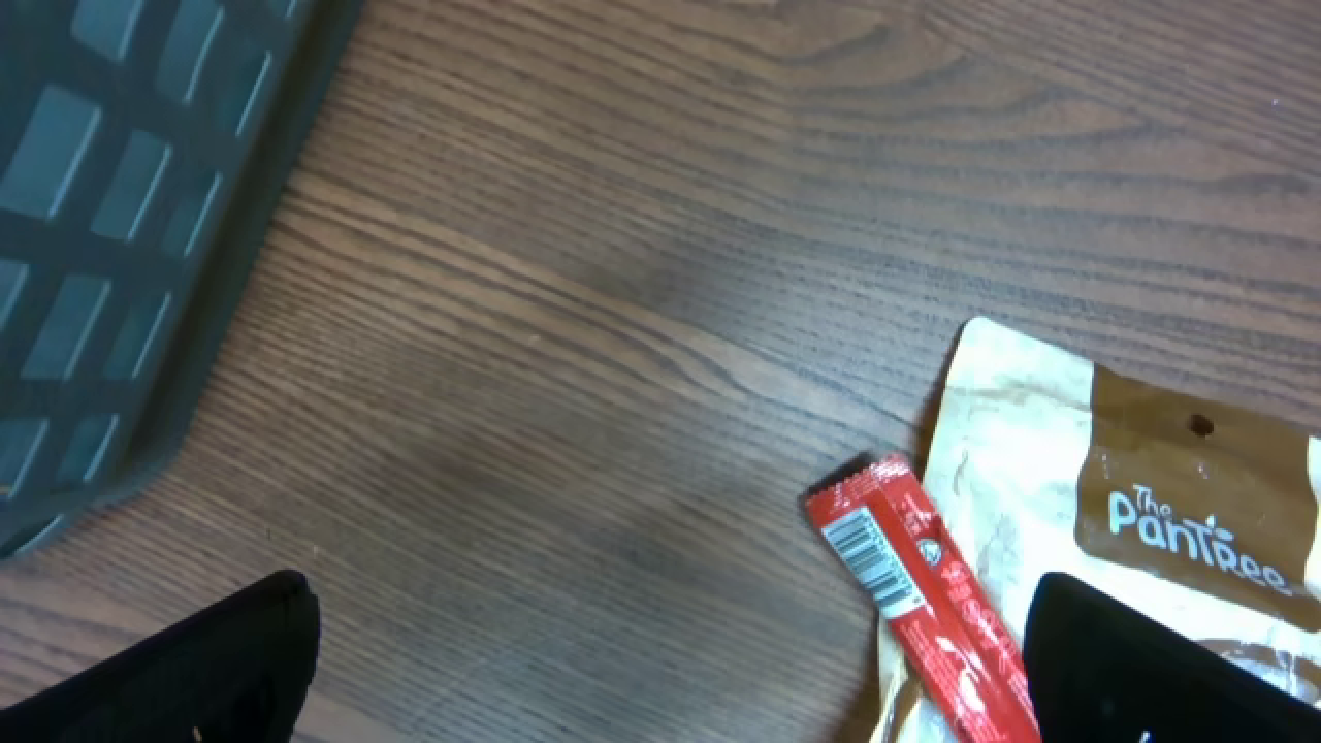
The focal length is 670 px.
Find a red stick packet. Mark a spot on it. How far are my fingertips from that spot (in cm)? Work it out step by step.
Where the fingertips would meet: pixel (656, 611), depth: about 9.5 cm
Red stick packet: pixel (874, 514), depth: about 20.6 cm
Forward = object depth - fingertip depth = 20.6 - 9.5 = 11.1 cm
Right of the fingertips: about 6.6 cm
Down from the fingertips: about 1.0 cm
Distance = sqrt(forward^2 + right^2 + down^2) = sqrt(11.1^2 + 6.6^2 + 1.0^2) = 13.0 cm
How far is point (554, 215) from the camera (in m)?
0.228
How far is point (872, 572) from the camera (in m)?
0.205
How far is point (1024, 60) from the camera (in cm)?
22.7
